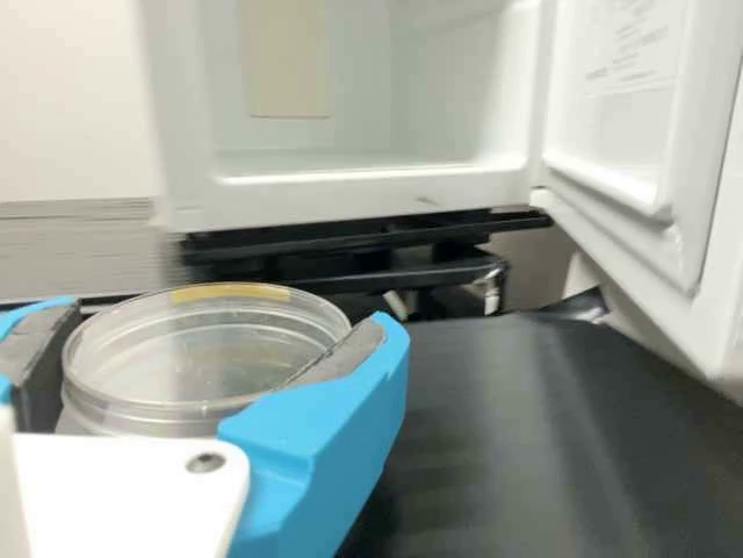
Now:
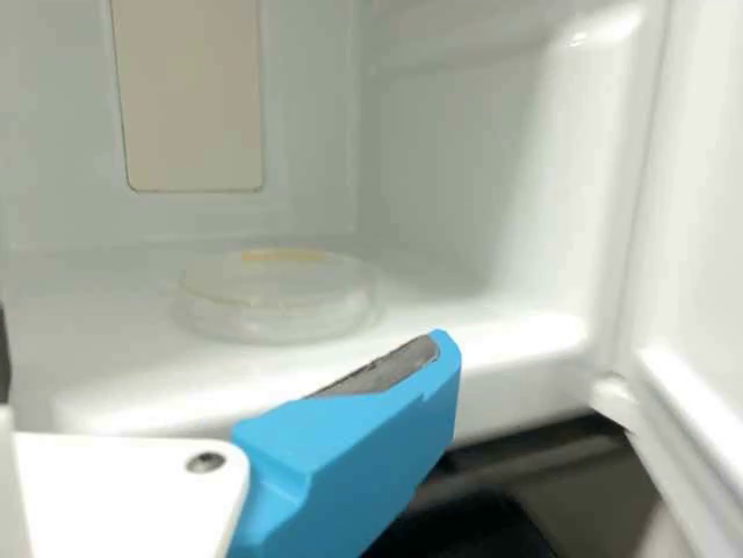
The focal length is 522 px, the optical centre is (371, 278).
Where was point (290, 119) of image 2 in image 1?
[349, 67]
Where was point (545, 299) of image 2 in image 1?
[504, 148]
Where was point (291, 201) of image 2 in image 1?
[349, 125]
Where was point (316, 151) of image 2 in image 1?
[365, 90]
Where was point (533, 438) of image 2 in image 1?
[496, 216]
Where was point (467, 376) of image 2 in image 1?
[461, 176]
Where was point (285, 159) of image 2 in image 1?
[344, 95]
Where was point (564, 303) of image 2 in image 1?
[513, 147]
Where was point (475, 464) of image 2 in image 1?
[466, 222]
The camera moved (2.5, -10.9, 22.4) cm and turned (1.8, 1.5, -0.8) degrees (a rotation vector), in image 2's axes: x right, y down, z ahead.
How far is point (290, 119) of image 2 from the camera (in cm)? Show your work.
Match in image 1: (349, 67)
Lens distortion: small
Corrected for the turn = (349, 67) rotated by (-1.8, -1.5, 0.8) degrees = (338, 85)
Disparity in x = 338 − 290 = 48 px
Pixels from centre = 338 − 371 = -33 px
Depth = (focal length × move right − pixels from centre × move ahead) ÷ disparity = (522 × 2.5 − (-33) × 22.4) ÷ 48 = (1305 − (-739.2)) ÷ 48 = 2044.2 ÷ 48 = 42.6 cm
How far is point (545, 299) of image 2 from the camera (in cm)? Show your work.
Match in image 1: (504, 148)
Lens distortion: small
Corrected for the turn = (504, 148) rotated by (-1.8, -1.5, 0.8) degrees = (490, 168)
Disparity in y = 168 − 299 = -131 px
Pixels from centre = 168 − 278 = -110 px
Depth = (focal length × move down − pixels from centre × move ahead) ÷ disparity = (522 × (-10.9) − (-110) × 22.4) ÷ (-131) = (-5689.8 − (-2464)) ÷ (-131) = -3225.8 ÷ (-131) = 24.6 cm
